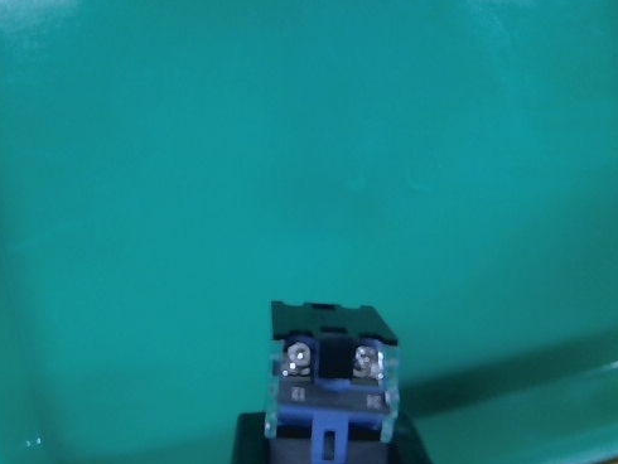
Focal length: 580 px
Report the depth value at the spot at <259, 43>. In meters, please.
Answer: 0.226 meters
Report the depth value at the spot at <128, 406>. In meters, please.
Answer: 0.234 meters
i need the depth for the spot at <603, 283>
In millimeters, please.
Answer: 271 millimeters
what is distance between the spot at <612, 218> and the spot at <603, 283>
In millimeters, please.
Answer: 30 millimeters
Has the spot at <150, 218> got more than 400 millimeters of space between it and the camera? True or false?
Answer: false
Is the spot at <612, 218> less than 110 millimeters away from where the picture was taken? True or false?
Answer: false
